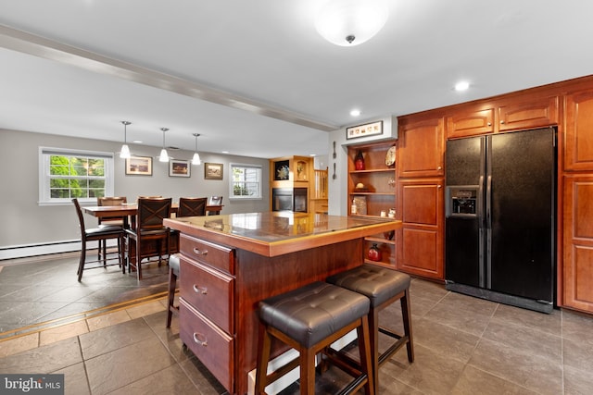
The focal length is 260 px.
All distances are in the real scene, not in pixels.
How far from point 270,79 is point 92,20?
138 cm

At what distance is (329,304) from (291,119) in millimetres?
2955

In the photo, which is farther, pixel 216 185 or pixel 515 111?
pixel 216 185

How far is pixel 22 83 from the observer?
2.60 meters

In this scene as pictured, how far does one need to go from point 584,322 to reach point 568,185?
4.19 ft

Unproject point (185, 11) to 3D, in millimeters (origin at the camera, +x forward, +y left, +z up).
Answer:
(1605, 683, 1149)

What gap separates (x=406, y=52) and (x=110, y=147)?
584 centimetres

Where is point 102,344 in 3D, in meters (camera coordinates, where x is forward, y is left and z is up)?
(1.97, 1.47, -1.11)

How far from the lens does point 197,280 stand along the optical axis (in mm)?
1612

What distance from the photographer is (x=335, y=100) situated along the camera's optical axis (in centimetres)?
312

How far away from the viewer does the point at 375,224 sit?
1646 millimetres

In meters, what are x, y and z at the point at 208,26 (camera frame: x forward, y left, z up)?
(1.75, 0.60, 1.15)

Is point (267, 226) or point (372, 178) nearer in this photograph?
point (267, 226)

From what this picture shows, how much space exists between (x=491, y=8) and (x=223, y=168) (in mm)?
6639

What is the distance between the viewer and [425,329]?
2230 millimetres

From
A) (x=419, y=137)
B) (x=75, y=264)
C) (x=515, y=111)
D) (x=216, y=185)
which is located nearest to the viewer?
(x=515, y=111)

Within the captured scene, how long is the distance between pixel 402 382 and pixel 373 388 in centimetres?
35

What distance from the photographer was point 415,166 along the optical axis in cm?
356

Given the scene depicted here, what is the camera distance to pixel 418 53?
2062 mm

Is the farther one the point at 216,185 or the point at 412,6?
the point at 216,185

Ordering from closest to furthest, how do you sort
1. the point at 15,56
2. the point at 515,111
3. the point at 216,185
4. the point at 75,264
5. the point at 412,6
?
1. the point at 412,6
2. the point at 15,56
3. the point at 515,111
4. the point at 75,264
5. the point at 216,185

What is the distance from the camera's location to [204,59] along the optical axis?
85.9 inches

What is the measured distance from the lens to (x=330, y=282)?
5.34ft
